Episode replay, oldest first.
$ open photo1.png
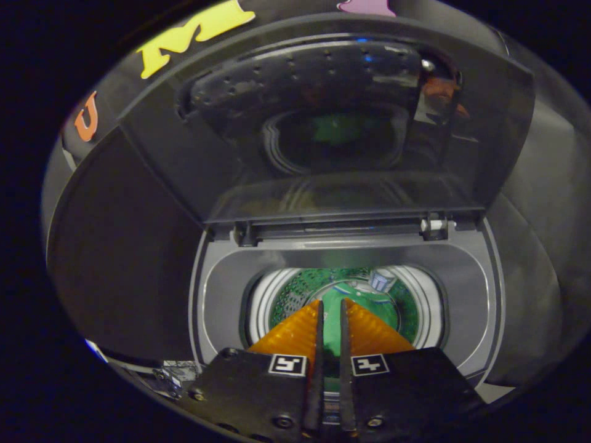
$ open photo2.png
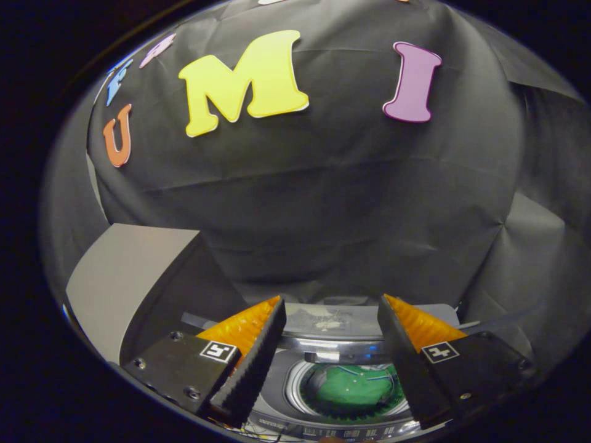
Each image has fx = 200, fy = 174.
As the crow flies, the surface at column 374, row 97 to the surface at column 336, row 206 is 37.0 centimeters.
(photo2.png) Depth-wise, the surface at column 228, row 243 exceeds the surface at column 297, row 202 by 17.4 centimeters.
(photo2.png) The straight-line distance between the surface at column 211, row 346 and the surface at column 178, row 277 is 16.7 centimeters.
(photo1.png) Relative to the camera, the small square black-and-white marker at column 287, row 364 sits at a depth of 5.6 centimeters.
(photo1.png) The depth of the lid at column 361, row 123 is 12.3 centimeters.
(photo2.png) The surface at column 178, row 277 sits 20.2 centimeters from the camera.
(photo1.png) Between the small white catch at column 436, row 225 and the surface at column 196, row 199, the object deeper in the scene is the surface at column 196, row 199.
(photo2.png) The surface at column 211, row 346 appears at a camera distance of 7.0 centimeters.
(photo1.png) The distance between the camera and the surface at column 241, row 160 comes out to 17.3 centimeters.
